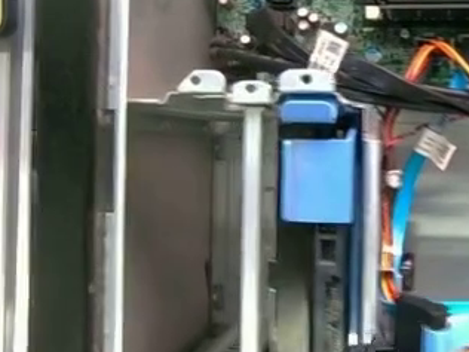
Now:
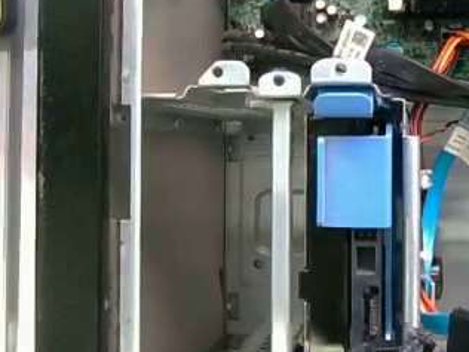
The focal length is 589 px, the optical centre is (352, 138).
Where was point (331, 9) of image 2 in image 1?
[313, 17]
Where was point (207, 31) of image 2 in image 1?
[195, 37]
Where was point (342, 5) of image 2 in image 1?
[324, 12]
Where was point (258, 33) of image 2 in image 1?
[244, 38]
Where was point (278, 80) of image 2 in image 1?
[250, 88]
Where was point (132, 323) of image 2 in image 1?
[115, 305]
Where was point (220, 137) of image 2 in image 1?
[208, 136]
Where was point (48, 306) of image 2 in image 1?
[39, 290]
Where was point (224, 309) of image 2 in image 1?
[210, 299]
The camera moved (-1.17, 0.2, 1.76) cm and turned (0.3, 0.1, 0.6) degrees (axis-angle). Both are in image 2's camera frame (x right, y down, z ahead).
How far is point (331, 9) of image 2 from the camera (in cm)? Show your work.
Same point in image 1: (313, 17)
Lens distortion: small
Corrected for the turn = (313, 17) rotated by (-0.3, -0.1, -0.6) degrees = (311, 21)
Parallax in x = 311 - 331 = -20 px
Pixels from centre = 311 - 352 = -41 px
Depth = (focal length × move right - pixels from centre × move ahead) / parallax = (589 × (-1.17) - (-41) × 1.76) / (-20) = (-689.13 - (-72.16)) / (-20) = -616.97 / (-20) = 30.8 cm
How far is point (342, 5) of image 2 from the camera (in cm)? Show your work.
Same point in image 1: (324, 12)
Lens distortion: small
Corrected for the turn = (324, 12) rotated by (-0.3, -0.1, -0.6) degrees = (322, 16)
Parallax in x = 322 - 342 = -20 px
Pixels from centre = 322 - 352 = -30 px
Depth = (focal length × move right - pixels from centre × move ahead) / parallax = (589 × (-1.17) - (-30) × 1.76) / (-20) = (-689.13 - (-52.8)) / (-20) = -636.33 / (-20) = 31.8 cm
